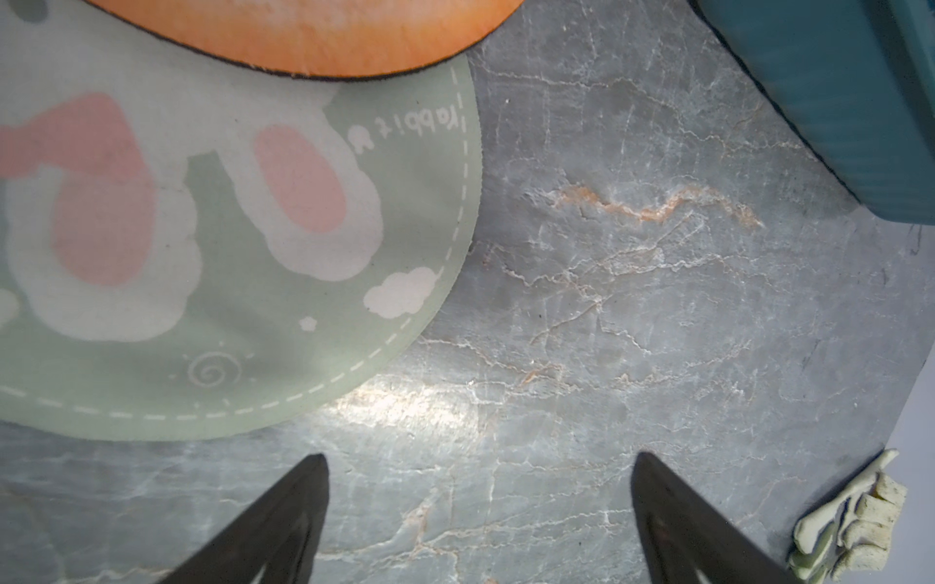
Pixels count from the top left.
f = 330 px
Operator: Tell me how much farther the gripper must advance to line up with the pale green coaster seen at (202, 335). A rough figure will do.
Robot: 3 centimetres
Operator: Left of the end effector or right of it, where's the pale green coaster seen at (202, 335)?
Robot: left
